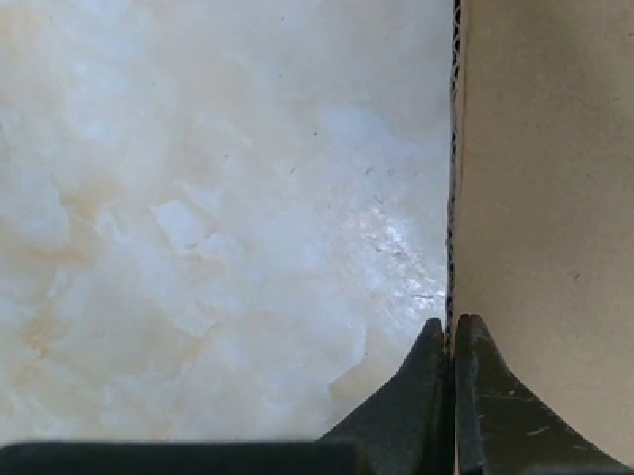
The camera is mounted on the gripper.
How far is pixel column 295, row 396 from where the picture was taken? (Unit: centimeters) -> 22.8 centimeters
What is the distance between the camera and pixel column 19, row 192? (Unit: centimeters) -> 24.0 centimeters
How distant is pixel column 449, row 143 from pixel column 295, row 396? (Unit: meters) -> 0.099 meters
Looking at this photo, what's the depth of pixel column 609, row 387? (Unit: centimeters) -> 18.1 centimeters
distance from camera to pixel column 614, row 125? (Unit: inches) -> 6.3 inches
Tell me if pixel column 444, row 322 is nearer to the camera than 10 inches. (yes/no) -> yes
